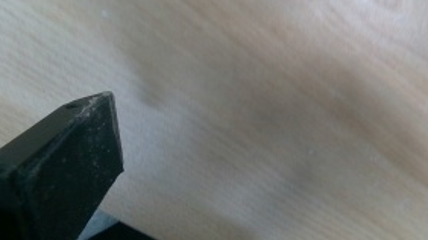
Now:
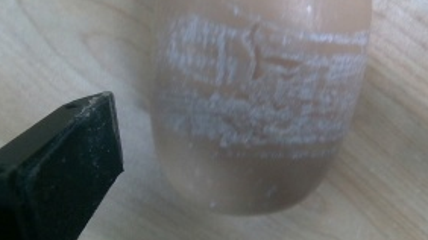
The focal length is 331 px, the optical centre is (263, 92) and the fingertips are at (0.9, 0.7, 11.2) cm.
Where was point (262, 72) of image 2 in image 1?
out of view
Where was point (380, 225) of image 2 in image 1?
out of view
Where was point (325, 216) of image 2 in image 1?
[398, 12]
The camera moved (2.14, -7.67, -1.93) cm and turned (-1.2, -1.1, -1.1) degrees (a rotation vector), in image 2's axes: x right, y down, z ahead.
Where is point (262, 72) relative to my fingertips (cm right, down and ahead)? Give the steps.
Match in image 1: out of view, so can't triangulate
Depth ≈ 7.1 cm
Right of the camera = (x − centre x) × depth / focal length = (262 − 263) × 7.1 / 331 = 0.0 cm
Down from the camera = (y − centre y) × depth / focal length = (72 − 92) × 7.1 / 331 = -0.4 cm
From the fingertips = (right, down, depth) − fingertips = (0.0, -0.4, 7.1) − (0.9, 0.7, 11.2) = (-0.9, -1.1, -4.1) cm
Between the fingers? no
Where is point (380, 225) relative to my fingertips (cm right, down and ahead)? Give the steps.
Match in image 1: out of view, so can't triangulate
Depth ≈ 13.3 cm
Right of the camera = (x − centre x) × depth / focal length = (380 − 263) × 13.3 / 331 = 4.7 cm
Down from the camera = (y − centre y) × depth / focal length = (225 − 92) × 13.3 / 331 = 5.3 cm
From the fingertips = (right, down, depth) − fingertips = (4.7, 5.3, 13.3) − (0.9, 0.7, 11.2) = (3.8, 4.6, 2.1) cm
Between the fingers? no
